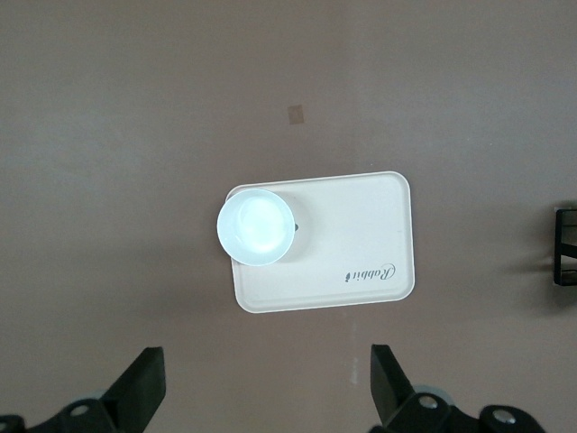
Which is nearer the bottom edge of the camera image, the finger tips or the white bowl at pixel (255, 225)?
the finger tips

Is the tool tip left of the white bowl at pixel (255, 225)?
no

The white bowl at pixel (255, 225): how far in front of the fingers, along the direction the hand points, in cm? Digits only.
41.1

